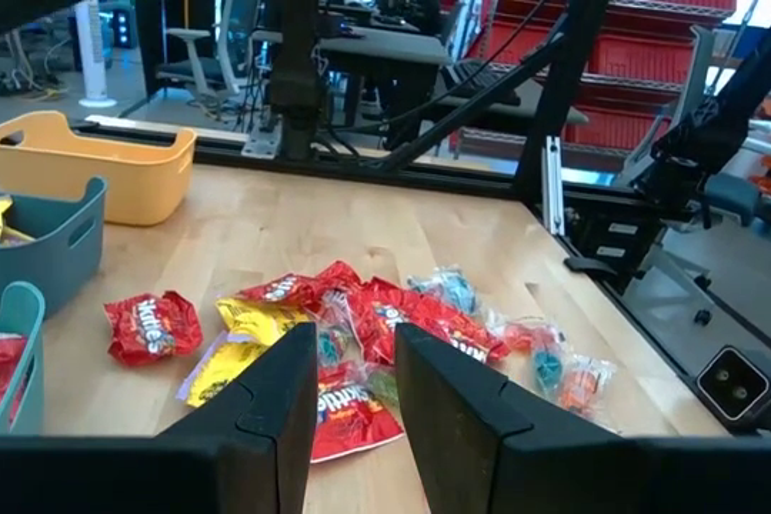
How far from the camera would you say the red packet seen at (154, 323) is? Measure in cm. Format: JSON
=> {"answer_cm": 34.9}
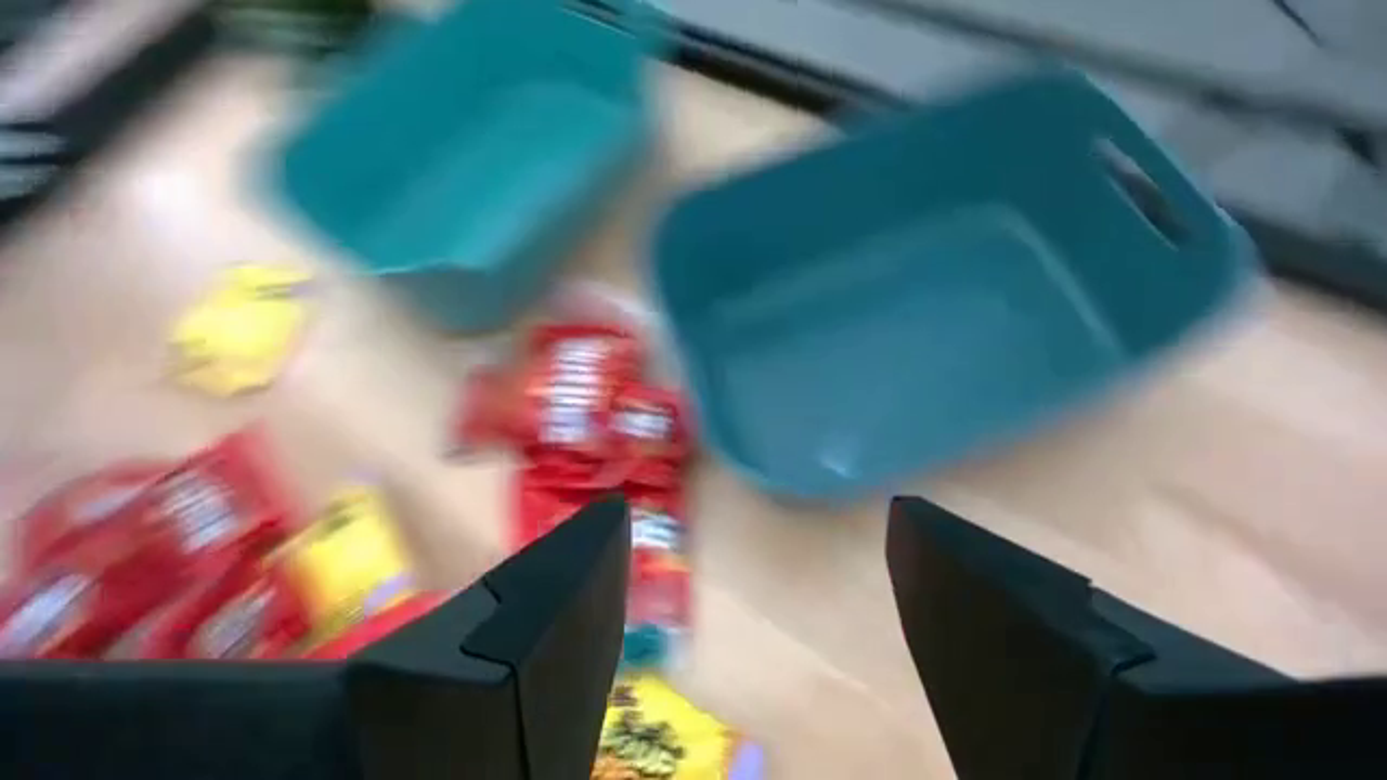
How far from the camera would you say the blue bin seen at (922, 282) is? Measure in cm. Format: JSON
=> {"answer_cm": 34.1}
